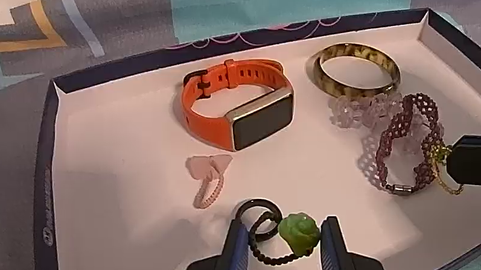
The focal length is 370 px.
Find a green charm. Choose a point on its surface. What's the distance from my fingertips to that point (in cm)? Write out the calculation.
Where the fingertips would meet: pixel (280, 232), depth ≈ 13.1 cm
Green charm: pixel (296, 229), depth ≈ 12.2 cm
Ahead = object depth − fingertip depth = 12.2 − 13.1 = -0.9 cm
Right of the fingertips ≈ 0.5 cm
Down from the fingertips ≈ -0.3 cm
Distance = √(ahead² + right² + down²) = √((-0.9)² + 0.5² + (-0.3)²) = 1.1 cm
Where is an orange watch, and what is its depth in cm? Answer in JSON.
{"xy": [259, 118], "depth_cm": 19.8}
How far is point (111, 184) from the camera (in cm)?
18.1
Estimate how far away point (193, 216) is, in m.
0.172
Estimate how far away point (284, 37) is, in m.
0.254
